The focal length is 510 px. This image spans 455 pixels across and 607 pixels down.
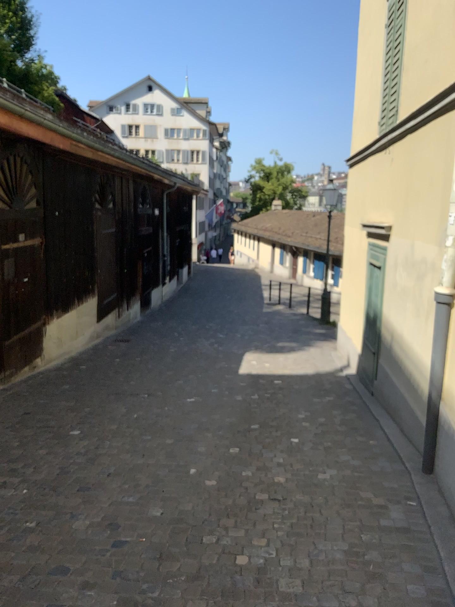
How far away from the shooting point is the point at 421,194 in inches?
176

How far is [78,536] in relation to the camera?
2.93 m

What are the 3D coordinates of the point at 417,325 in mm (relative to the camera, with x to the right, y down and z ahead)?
(1597, 196, 4324)

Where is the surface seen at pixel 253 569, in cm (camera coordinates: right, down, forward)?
(13, 137, 262)

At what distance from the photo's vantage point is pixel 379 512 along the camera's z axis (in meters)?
3.23

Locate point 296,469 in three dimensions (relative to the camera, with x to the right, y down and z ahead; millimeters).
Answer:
(529, 1308, 3984)

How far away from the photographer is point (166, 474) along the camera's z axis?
3.90 meters

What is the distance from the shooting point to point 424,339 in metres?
4.11

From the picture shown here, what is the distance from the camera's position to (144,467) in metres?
4.04

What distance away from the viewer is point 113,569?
8.53ft

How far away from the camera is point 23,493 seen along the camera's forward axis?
3.54 m

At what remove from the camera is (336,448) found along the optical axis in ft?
14.7

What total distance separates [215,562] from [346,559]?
69cm

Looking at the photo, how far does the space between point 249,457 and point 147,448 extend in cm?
91

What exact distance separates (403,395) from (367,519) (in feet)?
5.72
